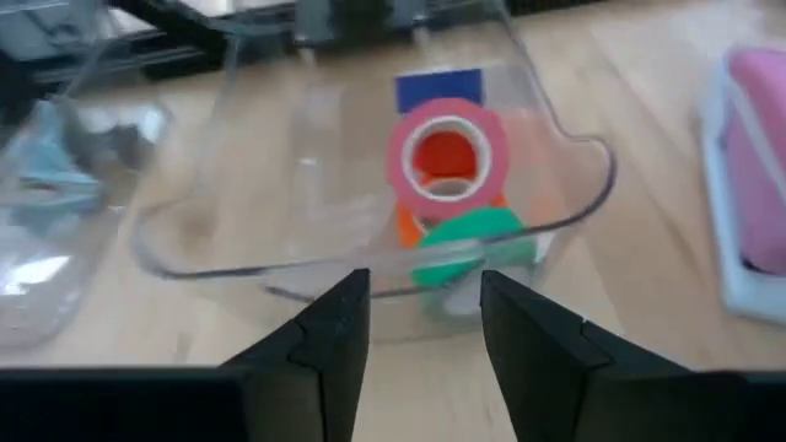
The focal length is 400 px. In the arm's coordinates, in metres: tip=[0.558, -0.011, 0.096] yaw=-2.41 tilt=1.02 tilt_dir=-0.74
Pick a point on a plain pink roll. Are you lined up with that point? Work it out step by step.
Plain pink roll: at (757, 65)
Going straight down, the gripper lands at: (447, 390)
Gap right in the picture ≈ 0.183 m
Gap up in the picture ≈ 0.146 m
Picture right, in the arm's axes = (cos(yaw), sin(yaw)) = (cos(-2.41), sin(-2.41)) = (-0.744, -0.668)
Picture up, in the arm's axes = (-sin(yaw), cos(yaw)) = (0.668, -0.744)
Move = gap right × picture right + gap up × picture up = 0.183 × (-0.744, -0.668) + 0.146 × (0.668, -0.744) = (-0.039, -0.231) m
Goal = tip + move = (0.558, -0.011) + (-0.039, -0.231) = (0.519, -0.242) m
Length of the move = √((-0.039)² + (-0.231)²) = 0.234 m
Lined up (within 0.02 m)? 0.234 ≥ 0.02, so no
